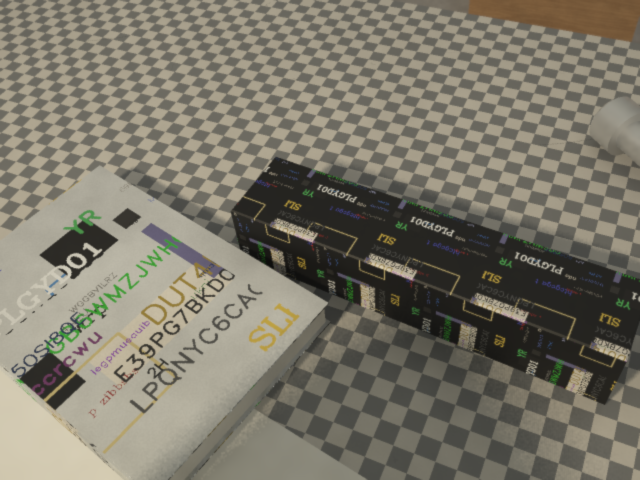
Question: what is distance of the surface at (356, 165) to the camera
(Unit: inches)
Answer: Approximately 17.3 inches

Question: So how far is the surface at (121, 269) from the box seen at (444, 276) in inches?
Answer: Approximately 6.7 inches

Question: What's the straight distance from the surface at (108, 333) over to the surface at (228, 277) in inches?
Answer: Approximately 2.6 inches

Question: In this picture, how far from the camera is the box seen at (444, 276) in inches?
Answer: Approximately 12.9 inches

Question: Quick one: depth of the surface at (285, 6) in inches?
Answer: Approximately 22.2 inches

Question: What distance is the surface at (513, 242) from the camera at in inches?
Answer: Approximately 13.3 inches

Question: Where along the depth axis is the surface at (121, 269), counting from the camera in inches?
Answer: Approximately 14.7 inches

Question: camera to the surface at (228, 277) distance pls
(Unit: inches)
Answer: Approximately 14.4 inches

